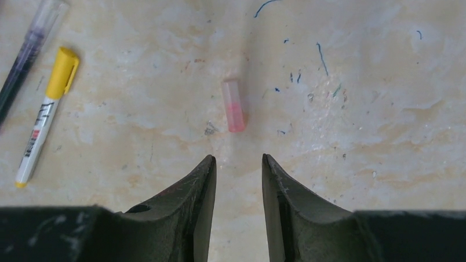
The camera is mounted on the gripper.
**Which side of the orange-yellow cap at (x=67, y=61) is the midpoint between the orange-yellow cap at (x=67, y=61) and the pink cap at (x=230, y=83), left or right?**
right

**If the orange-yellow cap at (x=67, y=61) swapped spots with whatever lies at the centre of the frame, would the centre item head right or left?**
left

